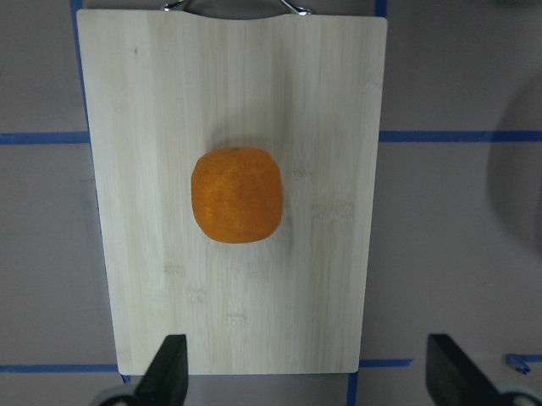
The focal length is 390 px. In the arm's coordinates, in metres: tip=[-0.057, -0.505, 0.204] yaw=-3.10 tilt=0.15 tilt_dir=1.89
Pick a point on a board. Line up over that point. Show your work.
Board: at (183, 85)
Where the gripper would land: (278, 212)
Gap right in the picture ≈ -0.074 m
Gap up in the picture ≈ 0.110 m
Picture right, in the arm's axes = (cos(yaw), sin(yaw)) = (cos(-3.10), sin(-3.10)) = (-0.999, -0.042)
Picture up, in the arm's axes = (-sin(yaw), cos(yaw)) = (0.042, -0.999)
Move = gap right × picture right + gap up × picture up = -0.074 × (-0.999, -0.042) + 0.110 × (0.042, -0.999) = (0.079, -0.107) m
New position = tip + move = (-0.057, -0.505) + (0.079, -0.107) = (0.022, -0.612) m
Length of the move = √(0.079² + (-0.107)²) = 0.133 m
Already lined up (within 0.02 m)? 0.133 ≥ 0.02, so no
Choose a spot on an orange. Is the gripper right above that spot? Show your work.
Orange: at (235, 181)
Where the gripper would land: (278, 212)
Gap right in the picture ≈ -0.032 m
Gap up in the picture ≈ 0.043 m
Picture right, in the arm's axes = (cos(yaw), sin(yaw)) = (cos(-3.10), sin(-3.10)) = (-0.999, -0.042)
Picture up, in the arm's axes = (-sin(yaw), cos(yaw)) = (0.042, -0.999)
Move = gap right × picture right + gap up × picture up = -0.032 × (-0.999, -0.042) + 0.043 × (0.042, -0.999) = (0.034, -0.042) m
New position = tip + move = (-0.057, -0.505) + (0.034, -0.042) = (-0.023, -0.547) m
Length of the move = √(0.034² + (-0.042)²) = 0.054 m
Lined up (within 0.02 m)? 0.054 ≥ 0.02, so no
